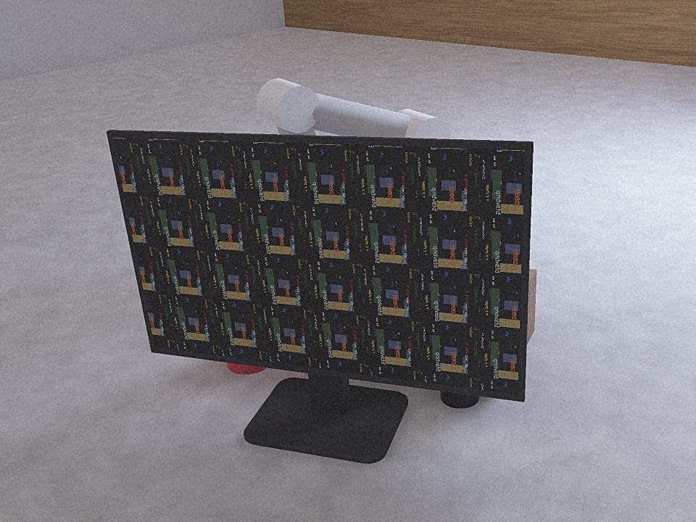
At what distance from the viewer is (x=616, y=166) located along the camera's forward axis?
214.0 cm

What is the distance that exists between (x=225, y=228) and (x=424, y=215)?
0.290m

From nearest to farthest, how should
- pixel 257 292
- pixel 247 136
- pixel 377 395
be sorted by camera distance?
pixel 247 136, pixel 257 292, pixel 377 395

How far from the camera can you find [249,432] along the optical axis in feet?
3.759

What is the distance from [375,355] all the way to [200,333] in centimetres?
27.9

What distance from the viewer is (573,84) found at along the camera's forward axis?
3.059 m

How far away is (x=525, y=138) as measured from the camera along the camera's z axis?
243.5 centimetres

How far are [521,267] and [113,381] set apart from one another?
28.97 inches

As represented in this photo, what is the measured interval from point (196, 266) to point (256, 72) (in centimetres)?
276.0

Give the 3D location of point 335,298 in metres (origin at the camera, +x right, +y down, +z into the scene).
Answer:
(-0.018, 0.052, 1.074)

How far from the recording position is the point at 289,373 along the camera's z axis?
4.268 ft

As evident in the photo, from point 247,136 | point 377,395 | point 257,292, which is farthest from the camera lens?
point 377,395

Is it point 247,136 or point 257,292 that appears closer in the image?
point 247,136

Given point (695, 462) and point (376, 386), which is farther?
point (376, 386)

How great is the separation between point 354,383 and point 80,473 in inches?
17.17

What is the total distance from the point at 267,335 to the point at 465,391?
29.9cm

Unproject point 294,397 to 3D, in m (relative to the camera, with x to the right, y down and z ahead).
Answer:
(-0.084, 0.216, 1.219)

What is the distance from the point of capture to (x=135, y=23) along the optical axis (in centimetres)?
441.0

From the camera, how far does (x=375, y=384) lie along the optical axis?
1254 millimetres

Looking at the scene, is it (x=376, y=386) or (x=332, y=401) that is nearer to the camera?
(x=332, y=401)

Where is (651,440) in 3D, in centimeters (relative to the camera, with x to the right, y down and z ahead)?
(42.5, 25.1, 108.3)

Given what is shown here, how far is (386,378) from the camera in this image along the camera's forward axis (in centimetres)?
110.3

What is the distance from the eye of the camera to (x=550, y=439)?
3.606 feet
